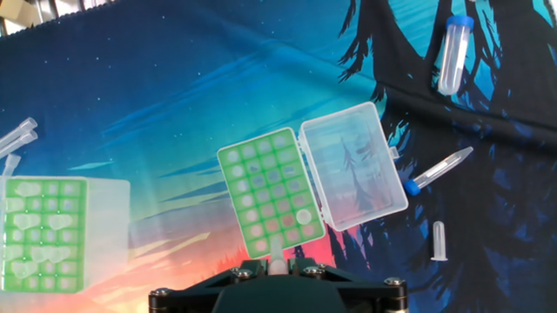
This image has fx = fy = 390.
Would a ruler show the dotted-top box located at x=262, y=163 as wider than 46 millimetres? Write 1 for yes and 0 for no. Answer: 1
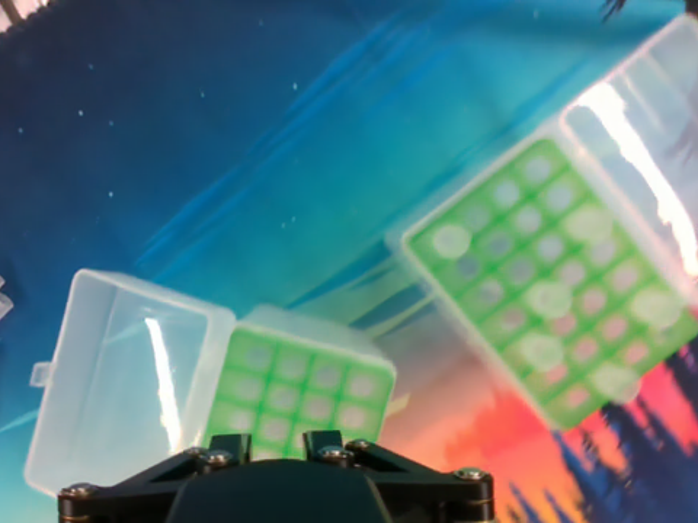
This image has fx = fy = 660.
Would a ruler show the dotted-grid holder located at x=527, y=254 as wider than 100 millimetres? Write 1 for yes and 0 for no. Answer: 0
